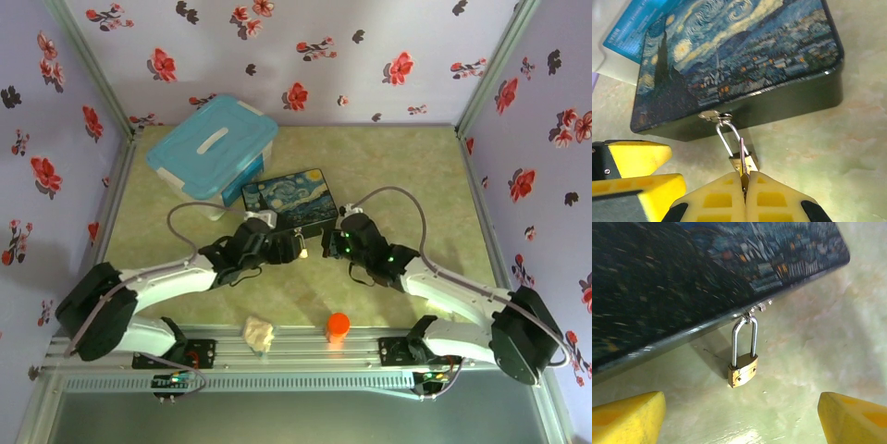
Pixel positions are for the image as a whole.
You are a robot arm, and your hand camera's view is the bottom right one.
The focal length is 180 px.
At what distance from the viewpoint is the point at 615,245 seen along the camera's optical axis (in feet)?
0.250

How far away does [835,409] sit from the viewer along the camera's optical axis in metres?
0.079

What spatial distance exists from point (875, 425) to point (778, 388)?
0.472ft

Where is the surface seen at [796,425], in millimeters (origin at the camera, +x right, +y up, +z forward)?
(64, -103, 202)

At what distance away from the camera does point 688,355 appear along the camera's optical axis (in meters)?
0.164

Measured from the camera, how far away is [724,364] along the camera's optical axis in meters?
0.178

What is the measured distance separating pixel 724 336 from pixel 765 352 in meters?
0.052

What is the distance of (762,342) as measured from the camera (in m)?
0.206

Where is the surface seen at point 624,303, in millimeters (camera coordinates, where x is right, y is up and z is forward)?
(-47, 12, 73)

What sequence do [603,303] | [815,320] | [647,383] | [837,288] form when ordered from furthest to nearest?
[837,288] > [815,320] > [647,383] > [603,303]

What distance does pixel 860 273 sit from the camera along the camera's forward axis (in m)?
0.351

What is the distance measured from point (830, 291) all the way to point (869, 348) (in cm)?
12.1

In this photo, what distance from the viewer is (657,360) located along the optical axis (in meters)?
0.151

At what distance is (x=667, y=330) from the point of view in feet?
0.256

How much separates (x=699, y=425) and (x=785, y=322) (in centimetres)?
14.9

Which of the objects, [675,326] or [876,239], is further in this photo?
[876,239]

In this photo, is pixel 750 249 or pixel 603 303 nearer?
pixel 603 303

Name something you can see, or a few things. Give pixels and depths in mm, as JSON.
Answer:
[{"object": "padlock", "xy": [742, 374], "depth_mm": 162}]
